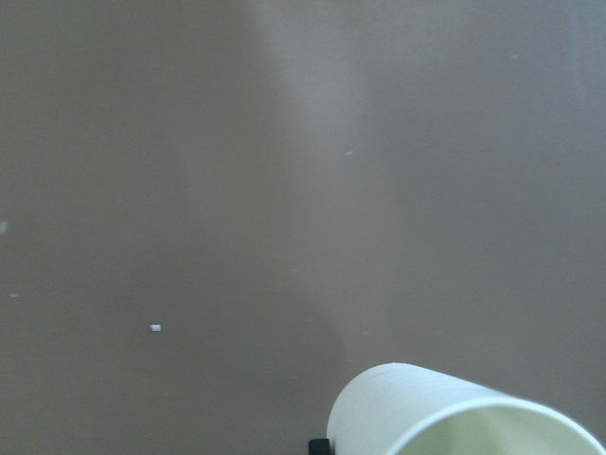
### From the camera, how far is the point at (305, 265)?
Approximately 24.4 cm.

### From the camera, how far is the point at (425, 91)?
Approximately 26.1 cm.

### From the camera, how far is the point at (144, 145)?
Approximately 24.4 cm.

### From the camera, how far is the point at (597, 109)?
Approximately 26.9 cm.

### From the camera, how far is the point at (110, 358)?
Approximately 23.0 cm.

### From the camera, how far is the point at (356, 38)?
Approximately 26.2 cm.

